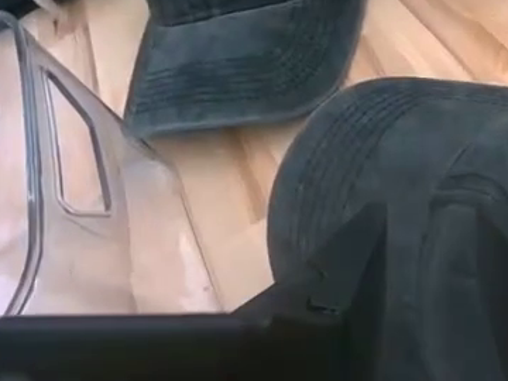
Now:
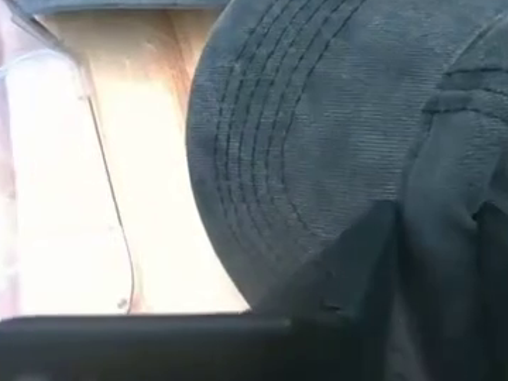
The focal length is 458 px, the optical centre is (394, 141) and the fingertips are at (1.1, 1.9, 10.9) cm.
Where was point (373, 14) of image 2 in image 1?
[390, 142]
